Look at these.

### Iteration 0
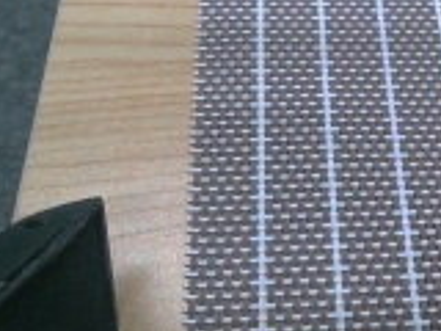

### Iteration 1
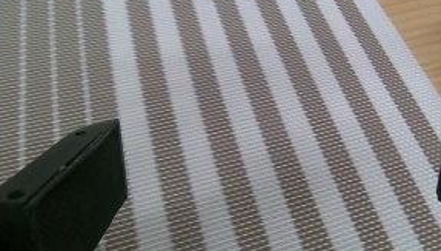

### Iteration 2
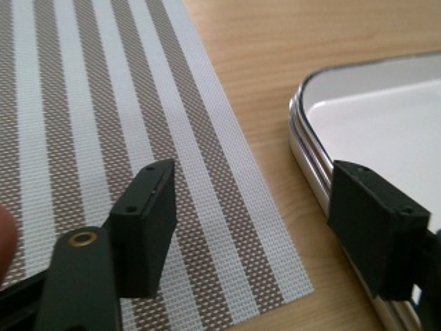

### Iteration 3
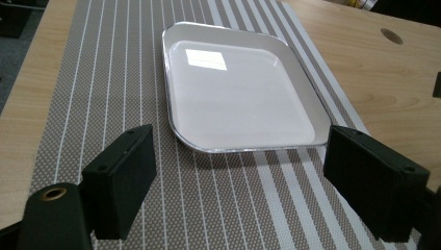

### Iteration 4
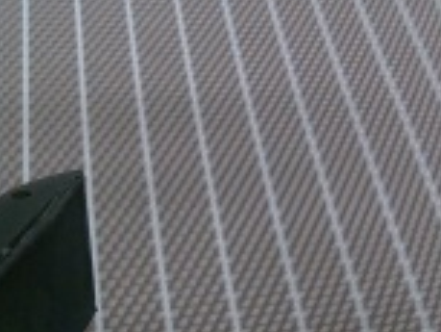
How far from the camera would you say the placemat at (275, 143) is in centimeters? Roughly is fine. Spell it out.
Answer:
Fifteen centimetres
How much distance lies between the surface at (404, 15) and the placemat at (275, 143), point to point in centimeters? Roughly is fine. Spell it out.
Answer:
Six centimetres
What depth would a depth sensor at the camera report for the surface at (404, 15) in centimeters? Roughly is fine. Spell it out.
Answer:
Seventeen centimetres
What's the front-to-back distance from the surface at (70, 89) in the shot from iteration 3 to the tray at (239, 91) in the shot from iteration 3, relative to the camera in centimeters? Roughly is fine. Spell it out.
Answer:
Five centimetres
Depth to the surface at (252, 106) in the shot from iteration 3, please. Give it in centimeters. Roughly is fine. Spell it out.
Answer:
Twenty-two centimetres
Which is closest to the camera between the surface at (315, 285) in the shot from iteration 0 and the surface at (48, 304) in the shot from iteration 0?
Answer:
The surface at (48, 304) in the shot from iteration 0
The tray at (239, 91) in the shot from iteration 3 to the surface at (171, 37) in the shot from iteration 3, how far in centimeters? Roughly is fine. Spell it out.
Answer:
Nine centimetres
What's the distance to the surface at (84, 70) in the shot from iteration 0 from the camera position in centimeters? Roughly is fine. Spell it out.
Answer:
Thirteen centimetres
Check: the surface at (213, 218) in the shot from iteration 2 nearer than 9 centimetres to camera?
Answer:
No
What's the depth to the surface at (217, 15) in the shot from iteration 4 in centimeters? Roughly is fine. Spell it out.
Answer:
Seventeen centimetres
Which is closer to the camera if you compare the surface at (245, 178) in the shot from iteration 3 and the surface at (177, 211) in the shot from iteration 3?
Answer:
The surface at (177, 211) in the shot from iteration 3
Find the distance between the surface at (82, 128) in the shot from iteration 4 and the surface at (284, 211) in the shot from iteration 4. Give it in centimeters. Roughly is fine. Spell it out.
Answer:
Five centimetres
